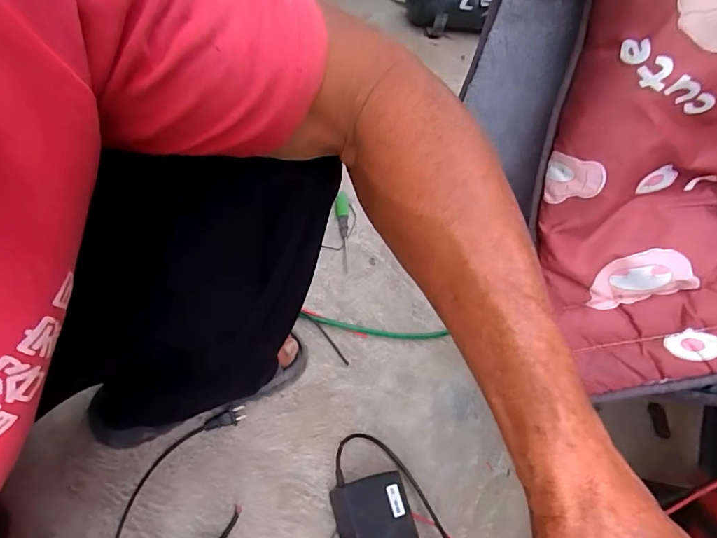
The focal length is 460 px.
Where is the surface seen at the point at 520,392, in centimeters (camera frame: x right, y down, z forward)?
(7.4, 5.7, 21.2)

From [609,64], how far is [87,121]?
1.189 ft

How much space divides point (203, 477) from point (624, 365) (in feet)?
1.664

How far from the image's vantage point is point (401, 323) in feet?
2.536

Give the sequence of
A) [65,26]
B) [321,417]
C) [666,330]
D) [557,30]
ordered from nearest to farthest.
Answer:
[65,26], [557,30], [666,330], [321,417]

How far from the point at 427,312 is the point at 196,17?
0.667 metres

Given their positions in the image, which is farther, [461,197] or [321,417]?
[321,417]

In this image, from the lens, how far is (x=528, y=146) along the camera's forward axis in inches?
19.65

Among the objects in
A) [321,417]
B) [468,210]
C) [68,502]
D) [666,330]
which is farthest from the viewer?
[321,417]

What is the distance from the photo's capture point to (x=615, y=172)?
15.69 inches

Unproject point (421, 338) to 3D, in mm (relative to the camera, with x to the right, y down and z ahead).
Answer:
(106, 117, 772)

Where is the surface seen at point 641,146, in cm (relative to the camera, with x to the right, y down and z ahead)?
(22.8, -9.9, 37.7)

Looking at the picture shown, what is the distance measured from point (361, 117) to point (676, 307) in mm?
403

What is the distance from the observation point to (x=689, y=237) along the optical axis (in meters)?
0.448

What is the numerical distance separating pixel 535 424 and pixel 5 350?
0.229 m

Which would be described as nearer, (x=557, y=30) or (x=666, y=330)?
(x=557, y=30)

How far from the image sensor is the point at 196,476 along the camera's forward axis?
1.878 feet

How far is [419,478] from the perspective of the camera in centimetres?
65.2

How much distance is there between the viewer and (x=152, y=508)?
0.546m

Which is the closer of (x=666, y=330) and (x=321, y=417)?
(x=666, y=330)

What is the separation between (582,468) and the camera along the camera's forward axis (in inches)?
7.64

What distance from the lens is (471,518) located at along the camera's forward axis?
25.59 inches

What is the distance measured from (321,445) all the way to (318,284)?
267 mm
